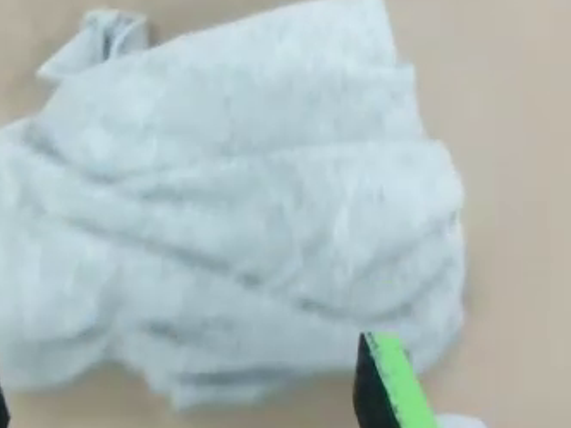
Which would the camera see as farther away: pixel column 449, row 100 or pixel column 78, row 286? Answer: Pixel column 449, row 100 is the more distant one.
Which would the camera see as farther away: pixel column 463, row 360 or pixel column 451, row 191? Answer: Pixel column 463, row 360 is the more distant one.
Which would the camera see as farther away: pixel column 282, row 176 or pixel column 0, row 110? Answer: Pixel column 0, row 110 is the more distant one.
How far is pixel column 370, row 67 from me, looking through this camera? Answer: 8.6 inches.
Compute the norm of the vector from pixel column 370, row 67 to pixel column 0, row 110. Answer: Estimated: 6.7 inches.
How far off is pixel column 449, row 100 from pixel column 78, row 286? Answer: 7.2 inches or so.
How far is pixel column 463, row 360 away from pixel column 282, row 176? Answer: approx 5.4 inches
